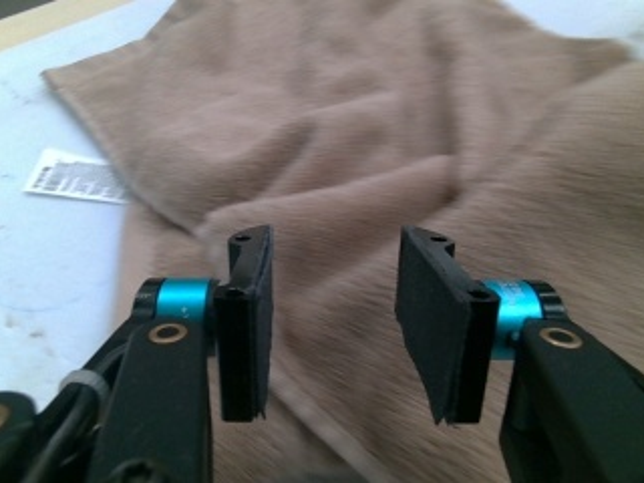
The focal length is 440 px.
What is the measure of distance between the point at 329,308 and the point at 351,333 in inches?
0.54

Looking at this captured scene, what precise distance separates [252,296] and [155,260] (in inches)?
5.37

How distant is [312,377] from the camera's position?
6.74 inches

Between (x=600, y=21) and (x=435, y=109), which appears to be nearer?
(x=435, y=109)

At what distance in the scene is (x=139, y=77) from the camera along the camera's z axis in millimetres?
276

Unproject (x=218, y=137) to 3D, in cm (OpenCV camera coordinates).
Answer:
(-5.7, -5.7, 23.7)

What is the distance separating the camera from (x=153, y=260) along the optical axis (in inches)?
7.77

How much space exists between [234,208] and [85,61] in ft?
0.58

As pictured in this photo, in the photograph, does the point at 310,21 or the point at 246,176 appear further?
the point at 310,21

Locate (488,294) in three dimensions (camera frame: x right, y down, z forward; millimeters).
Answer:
(28, 9, 77)

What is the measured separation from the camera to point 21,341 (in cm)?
17.3

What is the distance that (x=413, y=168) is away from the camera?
222 millimetres

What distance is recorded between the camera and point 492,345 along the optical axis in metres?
0.08

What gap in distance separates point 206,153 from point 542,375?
0.20 m

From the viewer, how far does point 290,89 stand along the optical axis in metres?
0.28

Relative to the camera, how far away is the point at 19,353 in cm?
17.0

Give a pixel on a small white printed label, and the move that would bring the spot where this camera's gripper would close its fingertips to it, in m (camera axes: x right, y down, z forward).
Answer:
(73, 178), offset (-0.135, -0.041, 0.111)

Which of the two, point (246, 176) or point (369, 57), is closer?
point (246, 176)
